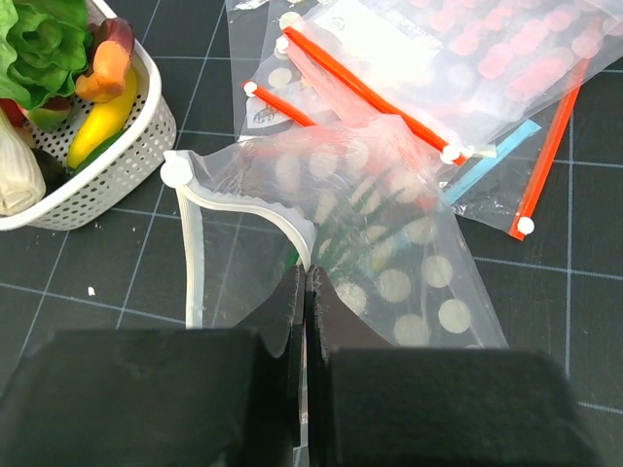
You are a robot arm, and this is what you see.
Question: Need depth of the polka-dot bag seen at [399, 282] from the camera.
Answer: 31.1 cm.

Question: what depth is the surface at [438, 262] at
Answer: 33.2 cm.

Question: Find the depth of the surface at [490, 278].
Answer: 34.2 cm.

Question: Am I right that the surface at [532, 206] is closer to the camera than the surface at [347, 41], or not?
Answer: Yes.

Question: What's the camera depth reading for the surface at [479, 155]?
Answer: 37.2 cm.

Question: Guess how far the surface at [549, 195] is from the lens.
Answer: 35.5 cm.

